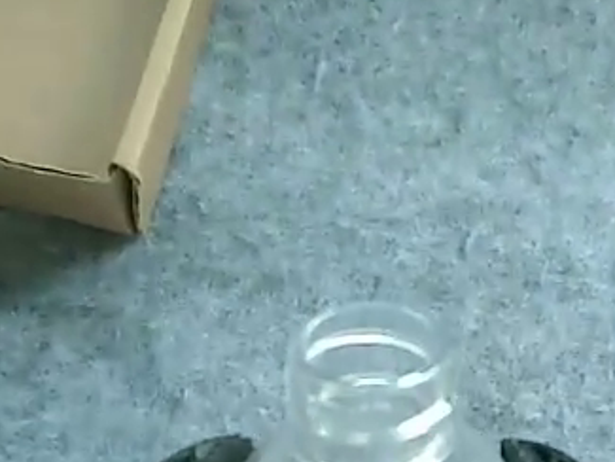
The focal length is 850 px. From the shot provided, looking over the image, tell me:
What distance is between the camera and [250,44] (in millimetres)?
261

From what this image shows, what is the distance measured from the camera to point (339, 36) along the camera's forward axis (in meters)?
0.265

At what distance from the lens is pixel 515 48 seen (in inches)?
10.61

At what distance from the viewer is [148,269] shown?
23.1 cm

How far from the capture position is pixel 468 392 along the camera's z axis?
0.742ft

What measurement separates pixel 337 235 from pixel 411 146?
3.7cm

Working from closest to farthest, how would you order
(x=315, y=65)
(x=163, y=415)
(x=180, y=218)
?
(x=163, y=415), (x=180, y=218), (x=315, y=65)

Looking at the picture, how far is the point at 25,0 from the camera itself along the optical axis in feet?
0.844

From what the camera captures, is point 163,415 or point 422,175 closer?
point 163,415

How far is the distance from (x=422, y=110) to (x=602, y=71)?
0.063 meters

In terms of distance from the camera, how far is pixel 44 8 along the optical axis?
0.257 metres

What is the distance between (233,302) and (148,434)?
1.59 inches

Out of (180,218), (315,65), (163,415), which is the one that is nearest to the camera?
(163,415)

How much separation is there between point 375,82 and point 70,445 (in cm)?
13.3

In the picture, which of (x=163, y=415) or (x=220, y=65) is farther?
(x=220, y=65)

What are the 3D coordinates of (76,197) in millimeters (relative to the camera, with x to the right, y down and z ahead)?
(-55, -8, 214)

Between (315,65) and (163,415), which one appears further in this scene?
(315,65)

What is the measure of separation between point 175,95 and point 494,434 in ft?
0.402

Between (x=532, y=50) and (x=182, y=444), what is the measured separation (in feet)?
0.528

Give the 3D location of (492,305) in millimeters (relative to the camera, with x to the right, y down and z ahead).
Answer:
(52, 21, 236)

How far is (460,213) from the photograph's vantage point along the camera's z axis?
24.6cm

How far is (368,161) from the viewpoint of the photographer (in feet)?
0.819

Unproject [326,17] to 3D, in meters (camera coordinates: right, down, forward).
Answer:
(0.006, -0.065, 0.267)
